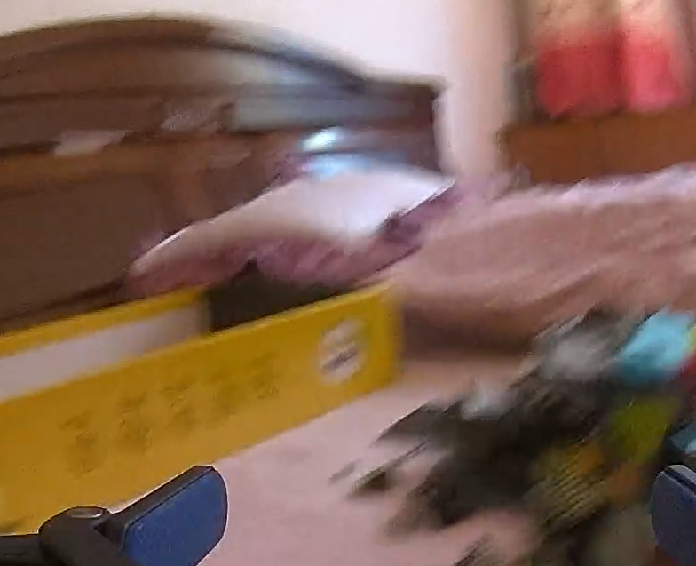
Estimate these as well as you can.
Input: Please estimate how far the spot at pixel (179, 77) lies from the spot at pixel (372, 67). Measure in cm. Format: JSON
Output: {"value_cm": 82.5}
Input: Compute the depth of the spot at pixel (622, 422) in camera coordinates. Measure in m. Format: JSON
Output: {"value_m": 0.320}
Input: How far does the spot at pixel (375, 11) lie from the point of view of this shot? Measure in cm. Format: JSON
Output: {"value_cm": 216.9}
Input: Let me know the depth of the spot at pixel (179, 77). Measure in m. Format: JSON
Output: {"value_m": 1.514}
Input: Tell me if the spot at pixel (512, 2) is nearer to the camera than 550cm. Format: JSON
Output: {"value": true}
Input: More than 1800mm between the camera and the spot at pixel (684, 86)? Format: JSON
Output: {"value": true}
